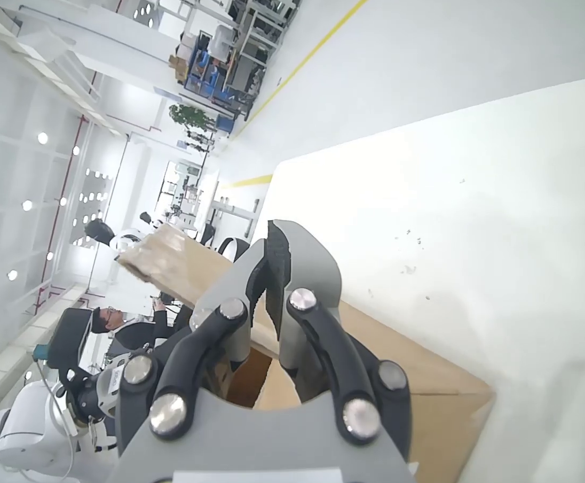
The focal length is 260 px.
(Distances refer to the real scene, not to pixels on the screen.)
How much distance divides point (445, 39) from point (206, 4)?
5.631 metres

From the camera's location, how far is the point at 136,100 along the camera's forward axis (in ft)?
20.228

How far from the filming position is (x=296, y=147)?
8.021ft

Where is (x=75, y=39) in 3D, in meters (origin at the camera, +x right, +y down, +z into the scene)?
(-4.358, -4.083, 4.478)

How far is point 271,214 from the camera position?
2.553ft

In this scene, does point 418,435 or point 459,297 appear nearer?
point 418,435

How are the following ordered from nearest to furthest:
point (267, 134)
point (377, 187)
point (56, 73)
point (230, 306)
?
point (230, 306)
point (377, 187)
point (267, 134)
point (56, 73)

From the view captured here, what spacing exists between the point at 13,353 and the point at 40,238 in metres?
2.877

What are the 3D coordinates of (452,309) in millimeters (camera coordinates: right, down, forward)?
(148, 64, 246)

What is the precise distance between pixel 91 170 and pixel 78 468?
8225 millimetres

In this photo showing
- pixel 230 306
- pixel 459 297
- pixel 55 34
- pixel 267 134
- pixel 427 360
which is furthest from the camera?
pixel 55 34

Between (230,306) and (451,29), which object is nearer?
(230,306)

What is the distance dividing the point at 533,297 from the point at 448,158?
164mm

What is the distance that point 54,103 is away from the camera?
17.672 feet

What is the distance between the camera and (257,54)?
4.837 meters

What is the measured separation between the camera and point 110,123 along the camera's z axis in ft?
20.415

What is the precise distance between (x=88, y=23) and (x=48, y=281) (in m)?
6.209

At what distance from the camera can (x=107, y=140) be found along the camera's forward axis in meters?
6.391

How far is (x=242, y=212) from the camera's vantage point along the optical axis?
2.385 m

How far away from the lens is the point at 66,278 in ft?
20.629

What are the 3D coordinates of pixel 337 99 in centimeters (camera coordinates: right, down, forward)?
(32.4, -107.1, 195.0)

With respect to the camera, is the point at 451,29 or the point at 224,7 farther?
the point at 224,7

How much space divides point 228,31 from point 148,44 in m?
1.912
